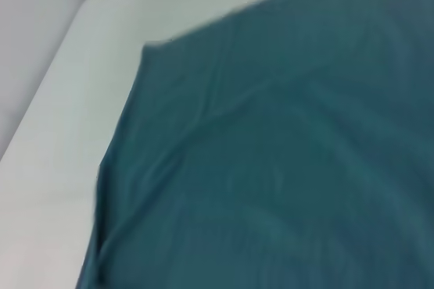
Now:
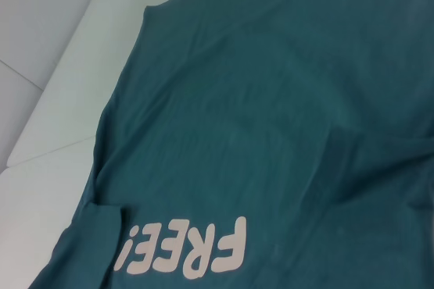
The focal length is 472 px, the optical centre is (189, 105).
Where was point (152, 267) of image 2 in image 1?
out of view
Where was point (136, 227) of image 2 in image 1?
out of view
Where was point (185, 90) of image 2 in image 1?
[203, 158]
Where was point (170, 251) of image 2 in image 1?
out of view
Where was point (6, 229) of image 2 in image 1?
out of view
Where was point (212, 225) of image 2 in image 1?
out of view
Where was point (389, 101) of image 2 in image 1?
out of view
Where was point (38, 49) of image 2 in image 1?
[14, 75]
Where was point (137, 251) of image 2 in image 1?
out of view
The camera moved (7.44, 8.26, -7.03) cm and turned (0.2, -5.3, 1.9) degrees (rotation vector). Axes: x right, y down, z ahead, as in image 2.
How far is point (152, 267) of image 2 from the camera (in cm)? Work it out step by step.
Match in image 1: out of view, so can't triangulate
Depth by eye ≈ 46.3 cm
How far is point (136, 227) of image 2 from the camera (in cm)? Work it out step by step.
Match in image 1: out of view, so can't triangulate
Depth by eye ≈ 52.1 cm
